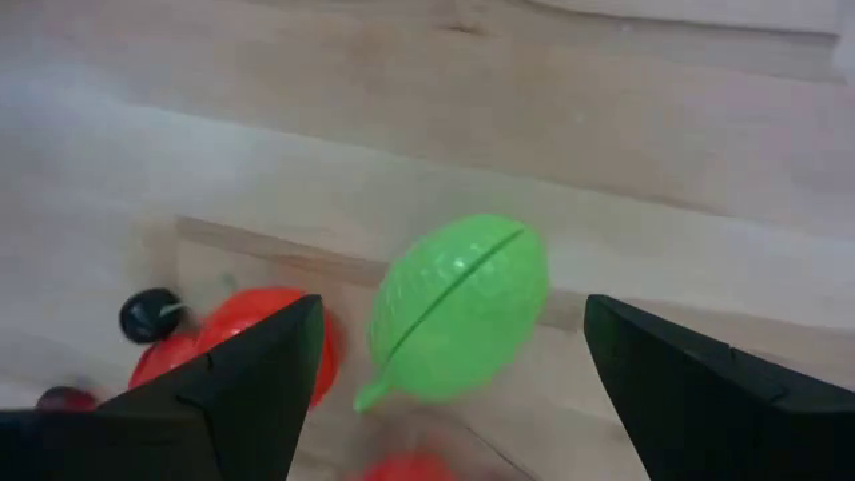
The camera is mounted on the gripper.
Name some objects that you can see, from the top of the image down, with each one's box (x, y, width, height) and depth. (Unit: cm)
- green plastic lemon: [354, 215, 194, 197]; 12.5 cm
- red plastic tomato: [196, 287, 143, 119]; 15.8 cm
- black round fruit: [119, 287, 67, 56]; 18.8 cm
- red plastic tomato: [128, 333, 68, 56]; 18.1 cm

